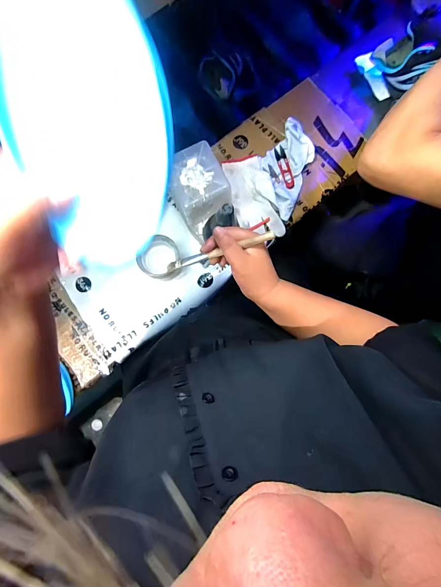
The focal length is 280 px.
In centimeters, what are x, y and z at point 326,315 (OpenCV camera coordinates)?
(14.6, 3.0, 38.9)

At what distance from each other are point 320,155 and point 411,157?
0.873 ft

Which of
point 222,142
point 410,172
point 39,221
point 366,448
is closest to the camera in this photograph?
point 39,221

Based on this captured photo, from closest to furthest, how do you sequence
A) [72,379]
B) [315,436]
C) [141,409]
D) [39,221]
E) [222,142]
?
[39,221]
[315,436]
[141,409]
[72,379]
[222,142]

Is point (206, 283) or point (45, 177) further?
point (206, 283)

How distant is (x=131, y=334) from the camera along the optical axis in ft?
1.883

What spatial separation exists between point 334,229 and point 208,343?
518mm

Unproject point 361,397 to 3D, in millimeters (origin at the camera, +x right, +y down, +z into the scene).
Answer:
(118, 88, 236)

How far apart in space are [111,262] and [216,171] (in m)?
0.274

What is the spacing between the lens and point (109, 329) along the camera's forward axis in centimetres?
57.8

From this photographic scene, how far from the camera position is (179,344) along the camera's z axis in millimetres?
421

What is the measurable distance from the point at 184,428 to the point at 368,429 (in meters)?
0.151

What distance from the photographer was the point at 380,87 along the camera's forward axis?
0.647m

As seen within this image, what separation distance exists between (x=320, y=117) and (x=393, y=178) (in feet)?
1.059

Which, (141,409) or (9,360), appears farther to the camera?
(141,409)

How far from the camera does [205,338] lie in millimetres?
409

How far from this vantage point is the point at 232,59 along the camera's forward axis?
2.152 ft

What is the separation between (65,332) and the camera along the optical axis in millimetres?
580

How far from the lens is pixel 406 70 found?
562mm

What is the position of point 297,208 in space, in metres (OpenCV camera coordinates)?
(0.169, -0.186, 0.614)

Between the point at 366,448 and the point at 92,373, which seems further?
the point at 92,373

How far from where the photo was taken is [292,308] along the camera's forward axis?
386mm

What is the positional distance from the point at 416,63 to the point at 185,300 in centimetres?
64.5
